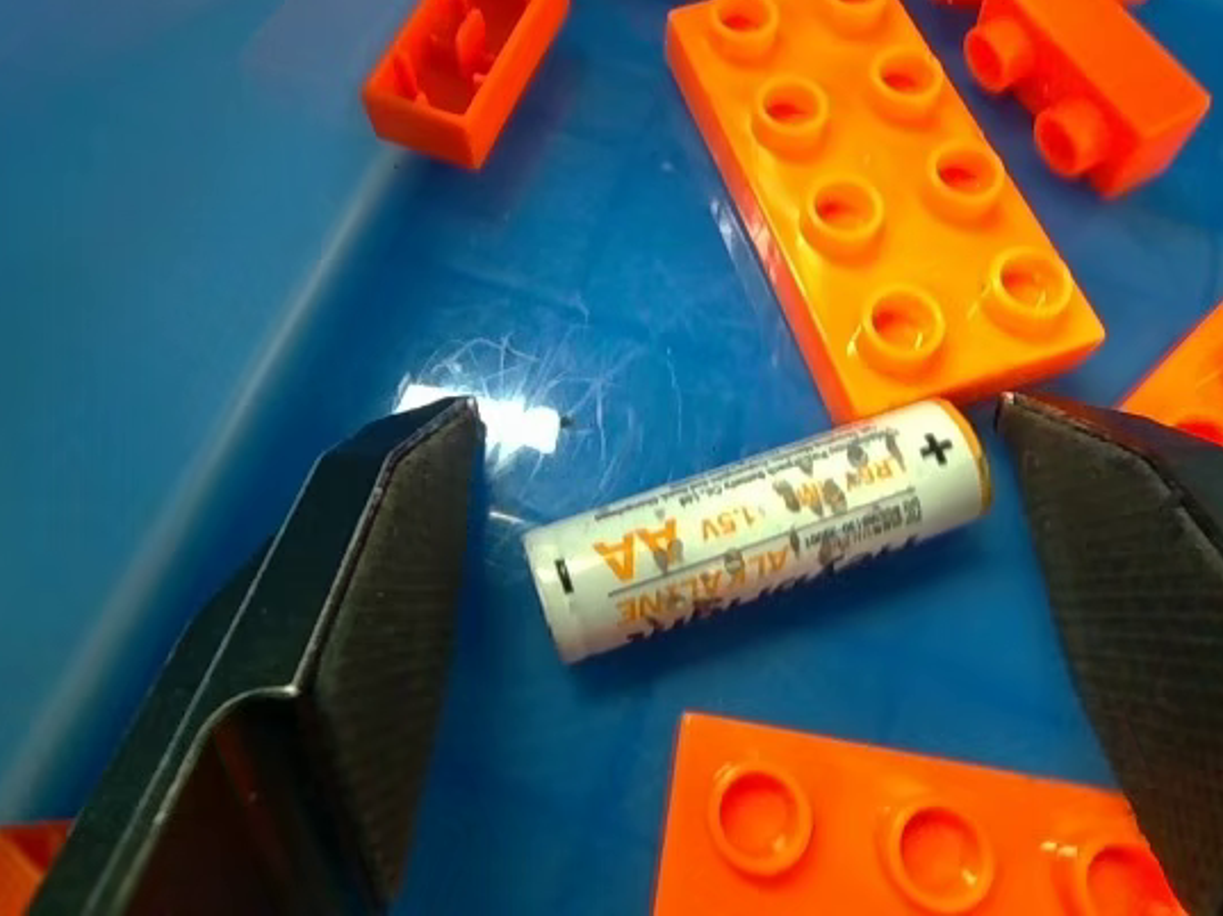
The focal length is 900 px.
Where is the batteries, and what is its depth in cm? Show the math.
Position in the image: (759, 525)
Edge pixels: (541, 599), (980, 453)
Apparent size = sqrt((980 - 541)**2 + (599 - 453)**2) = 463 px
Physical size ~ 4.8 cm
Distance = focal length * physical size / apparent size = 900 * 4.8 / 463 = 9.3 cm
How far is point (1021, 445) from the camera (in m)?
0.098
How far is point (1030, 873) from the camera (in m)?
0.079
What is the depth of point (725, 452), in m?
0.108
